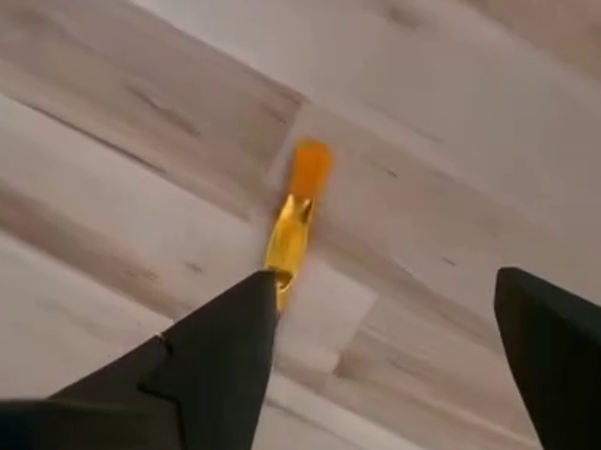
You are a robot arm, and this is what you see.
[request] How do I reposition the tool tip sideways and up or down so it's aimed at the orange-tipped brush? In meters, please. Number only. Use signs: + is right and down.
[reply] -0.022, -0.008
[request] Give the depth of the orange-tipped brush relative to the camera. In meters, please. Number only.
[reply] 0.159
